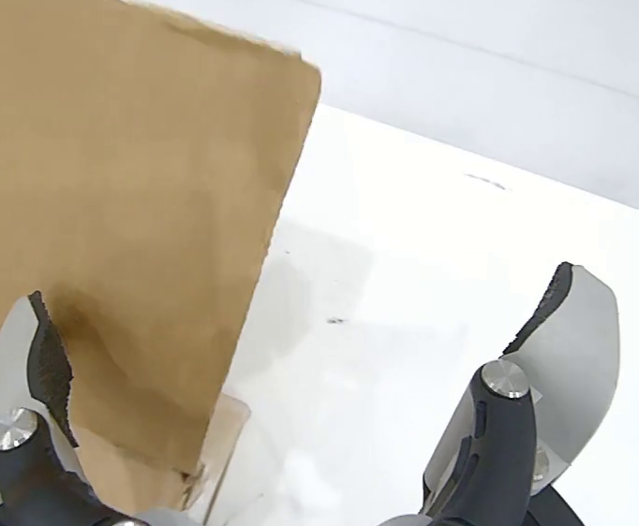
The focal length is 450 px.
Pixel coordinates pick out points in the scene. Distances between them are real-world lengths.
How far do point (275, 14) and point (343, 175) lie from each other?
980 mm

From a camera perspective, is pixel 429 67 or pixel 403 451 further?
pixel 429 67

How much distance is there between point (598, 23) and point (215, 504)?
1407 millimetres

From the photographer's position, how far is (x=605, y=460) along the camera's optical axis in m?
0.285

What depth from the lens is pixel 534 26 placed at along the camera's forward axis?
113.4 centimetres

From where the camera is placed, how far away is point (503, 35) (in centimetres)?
112.4

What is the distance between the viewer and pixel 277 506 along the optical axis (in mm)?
275

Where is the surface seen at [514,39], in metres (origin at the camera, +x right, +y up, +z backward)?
(0.487, 0.561, -1.123)

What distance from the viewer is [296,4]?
43.85 inches

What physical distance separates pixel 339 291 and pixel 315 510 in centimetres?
13.4

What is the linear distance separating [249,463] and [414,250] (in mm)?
171

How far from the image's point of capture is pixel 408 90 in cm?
107.3

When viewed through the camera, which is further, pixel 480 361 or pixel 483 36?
pixel 483 36

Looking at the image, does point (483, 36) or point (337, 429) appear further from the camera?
point (483, 36)

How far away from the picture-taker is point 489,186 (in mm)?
312

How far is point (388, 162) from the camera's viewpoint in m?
0.314

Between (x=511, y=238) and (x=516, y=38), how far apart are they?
1.049 m

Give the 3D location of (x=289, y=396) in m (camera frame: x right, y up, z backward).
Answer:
(-0.022, -0.086, -0.287)

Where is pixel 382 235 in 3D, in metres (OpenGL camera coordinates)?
(0.039, 0.017, -0.306)

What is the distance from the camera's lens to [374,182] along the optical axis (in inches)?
12.25

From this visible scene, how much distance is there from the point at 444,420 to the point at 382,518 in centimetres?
6.9
